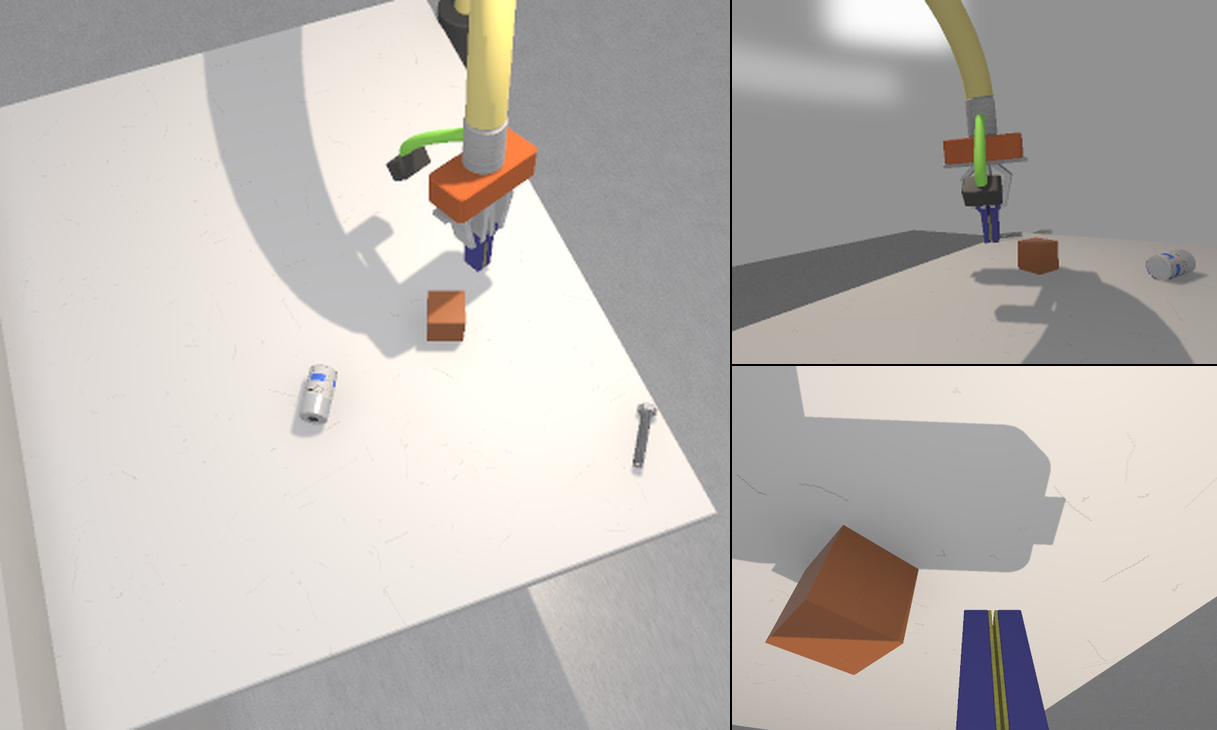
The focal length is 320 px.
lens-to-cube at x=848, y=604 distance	13 centimetres
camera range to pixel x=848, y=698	29 centimetres
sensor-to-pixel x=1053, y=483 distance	13 centimetres
